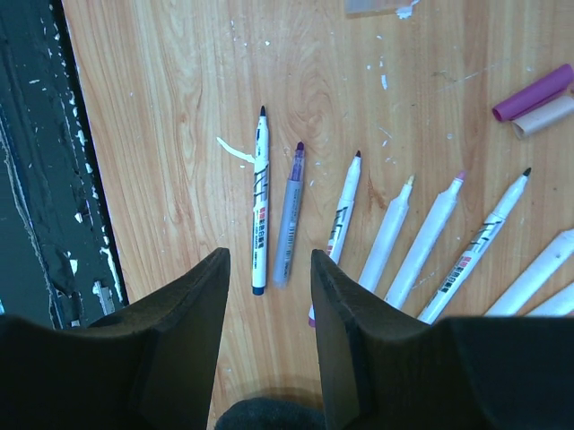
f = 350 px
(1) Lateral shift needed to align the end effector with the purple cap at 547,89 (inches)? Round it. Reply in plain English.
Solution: I need to move sideways to line up with the purple cap at 547,89, and the move is 6 in right.
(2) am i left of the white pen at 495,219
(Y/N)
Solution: Y
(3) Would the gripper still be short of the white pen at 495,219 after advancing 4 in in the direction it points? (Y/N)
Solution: N
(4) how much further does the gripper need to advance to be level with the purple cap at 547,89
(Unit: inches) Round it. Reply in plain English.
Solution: Projected onto the approach axis, the distance from the fingertips to the purple cap at 547,89 comes to 4 in.
